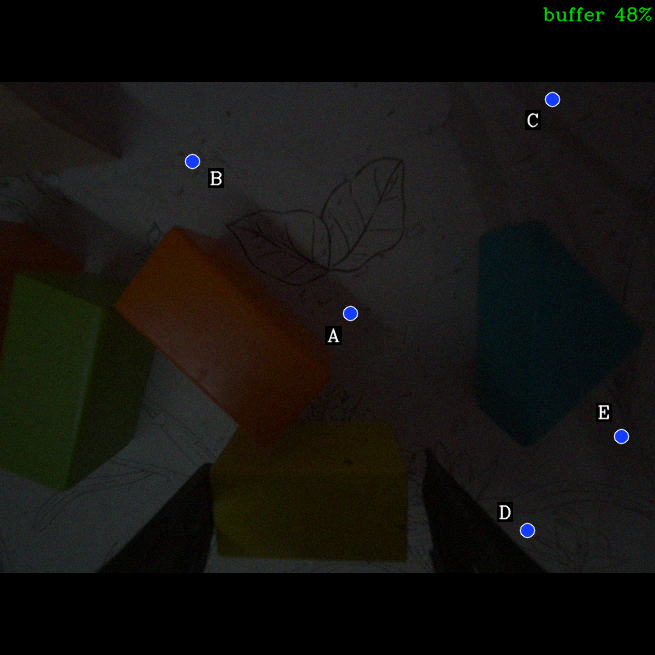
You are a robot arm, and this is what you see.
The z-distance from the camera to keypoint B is 9.9 centimeters.
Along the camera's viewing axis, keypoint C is 9.3 centimeters out.
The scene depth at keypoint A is 10.6 centimeters.
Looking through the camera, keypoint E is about 10.9 centimeters away.
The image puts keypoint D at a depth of 11.6 centimeters.
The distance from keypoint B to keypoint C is 12.5 centimeters.
